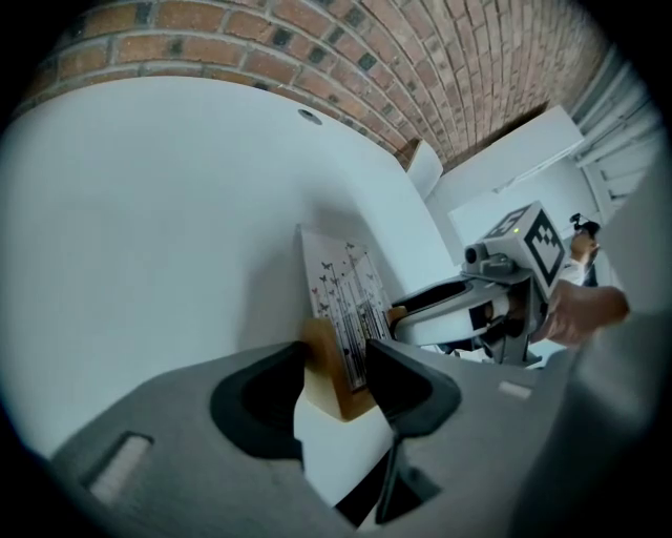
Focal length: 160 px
Camera distance of the spot at pixel (345, 242)? Tell me briefly. Answer: 0.170 m.
So how far away from us is the spot at pixel (475, 226) in this picture? Answer in a sentence. Answer: It's about 0.821 m away.
I want to know how far the spot at pixel (321, 359) is from the camera. Tell me briefly. Answer: Estimated at 0.090 m.
The spot at pixel (366, 218) is further than the spot at pixel (201, 346) by how much? Tell me briefly. Answer: 0.160 m behind.
What depth does the camera see the spot at pixel (235, 319) at? Tell me briefly. Answer: 0.090 m.
Estimate the distance between the camera and the spot at pixel (418, 149). Tell me briefly. Answer: 0.544 m or so.
Judging from the image, how far is the spot at pixel (475, 226) from the spot at pixel (201, 346)? Tell me briefly. Answer: About 1.278 m, straight-line.
